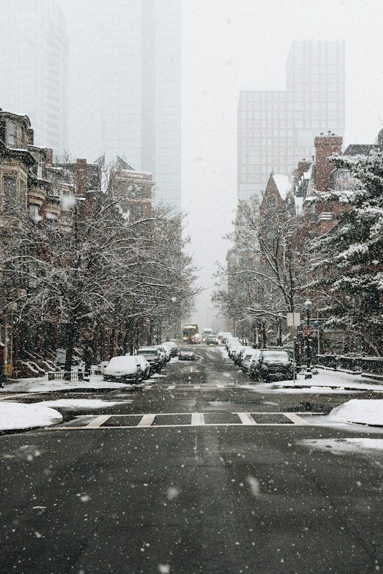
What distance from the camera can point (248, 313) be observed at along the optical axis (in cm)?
5444

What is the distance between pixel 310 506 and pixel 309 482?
1472 mm

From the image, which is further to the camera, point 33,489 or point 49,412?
point 49,412

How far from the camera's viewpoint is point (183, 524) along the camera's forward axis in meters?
8.06

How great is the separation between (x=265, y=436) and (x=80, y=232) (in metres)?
20.0

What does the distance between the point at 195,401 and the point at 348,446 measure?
1104 cm

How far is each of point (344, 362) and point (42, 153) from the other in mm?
25476

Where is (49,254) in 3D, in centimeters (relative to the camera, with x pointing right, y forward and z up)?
(-754, 3879, 172)

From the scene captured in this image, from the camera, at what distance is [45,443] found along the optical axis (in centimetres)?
1480

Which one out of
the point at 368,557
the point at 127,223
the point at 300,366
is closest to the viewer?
the point at 368,557

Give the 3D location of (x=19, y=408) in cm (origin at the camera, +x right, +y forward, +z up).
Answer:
(-454, 1944, -321)

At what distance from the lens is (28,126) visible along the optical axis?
146 ft

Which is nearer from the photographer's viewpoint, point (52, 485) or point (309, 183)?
point (52, 485)

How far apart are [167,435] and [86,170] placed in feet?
97.7

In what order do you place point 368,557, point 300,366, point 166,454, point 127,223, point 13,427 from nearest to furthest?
point 368,557, point 166,454, point 13,427, point 127,223, point 300,366

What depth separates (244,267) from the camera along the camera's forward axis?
60334mm

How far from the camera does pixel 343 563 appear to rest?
6.69 meters

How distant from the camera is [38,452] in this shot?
13.6 m

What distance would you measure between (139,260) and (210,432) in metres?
19.2

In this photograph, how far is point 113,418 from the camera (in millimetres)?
19114

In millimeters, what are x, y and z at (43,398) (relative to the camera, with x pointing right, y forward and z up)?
(-5309, 26387, -3996)

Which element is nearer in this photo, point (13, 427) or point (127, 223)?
point (13, 427)

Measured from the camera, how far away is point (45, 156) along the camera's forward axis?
53.5m
